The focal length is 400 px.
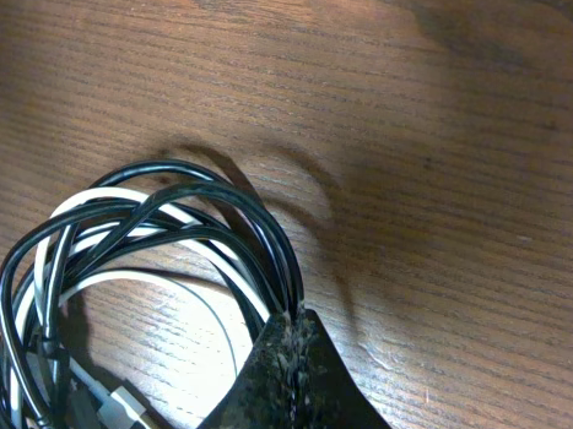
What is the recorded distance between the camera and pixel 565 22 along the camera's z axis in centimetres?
12.4

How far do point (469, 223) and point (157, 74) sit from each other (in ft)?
0.398

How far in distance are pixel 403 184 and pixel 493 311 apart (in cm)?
5.0

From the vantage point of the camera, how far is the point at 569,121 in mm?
124

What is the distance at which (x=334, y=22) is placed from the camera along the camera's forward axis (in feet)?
0.444

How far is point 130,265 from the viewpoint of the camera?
0.147 m

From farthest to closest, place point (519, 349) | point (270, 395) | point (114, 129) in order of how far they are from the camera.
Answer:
point (114, 129), point (519, 349), point (270, 395)

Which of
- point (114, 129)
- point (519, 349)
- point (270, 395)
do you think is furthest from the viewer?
point (114, 129)

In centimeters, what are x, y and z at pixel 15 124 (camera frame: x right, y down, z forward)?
(-10.8, -3.6, 15.6)

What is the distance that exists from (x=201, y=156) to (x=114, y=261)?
0.168 ft

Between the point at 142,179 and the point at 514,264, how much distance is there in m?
0.131

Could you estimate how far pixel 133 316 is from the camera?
0.487ft

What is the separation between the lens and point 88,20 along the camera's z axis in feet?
0.492

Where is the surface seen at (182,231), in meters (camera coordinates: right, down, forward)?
(-0.035, 0.006, 0.133)

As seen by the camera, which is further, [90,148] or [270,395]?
[90,148]

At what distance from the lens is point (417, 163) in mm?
132

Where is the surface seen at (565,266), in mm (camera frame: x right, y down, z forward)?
(88, 16, 125)

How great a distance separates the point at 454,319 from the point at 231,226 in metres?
0.081

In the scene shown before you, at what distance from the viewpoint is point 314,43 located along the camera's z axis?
13.6 cm

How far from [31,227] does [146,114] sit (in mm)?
65

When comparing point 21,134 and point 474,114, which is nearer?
point 474,114

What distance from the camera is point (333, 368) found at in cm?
7.4
